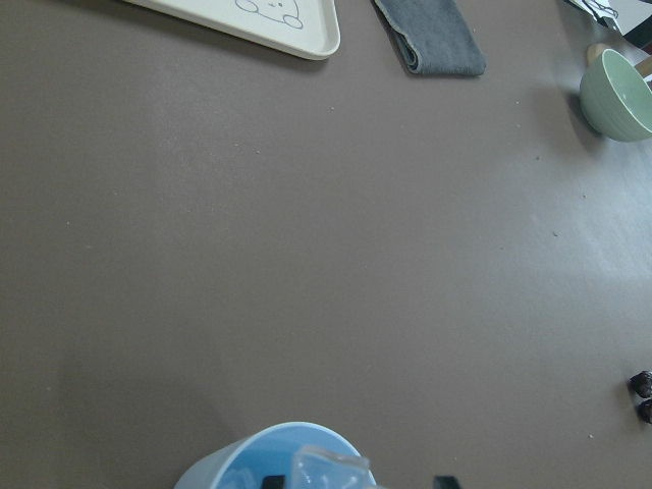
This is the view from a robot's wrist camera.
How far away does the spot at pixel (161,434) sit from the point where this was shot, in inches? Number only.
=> 9
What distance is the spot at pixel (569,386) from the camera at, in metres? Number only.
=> 0.41
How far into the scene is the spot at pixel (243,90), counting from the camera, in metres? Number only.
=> 0.34
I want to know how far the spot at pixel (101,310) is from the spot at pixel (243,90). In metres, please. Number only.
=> 0.18
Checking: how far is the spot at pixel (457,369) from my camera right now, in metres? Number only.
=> 0.35
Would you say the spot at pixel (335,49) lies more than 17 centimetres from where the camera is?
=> Yes.
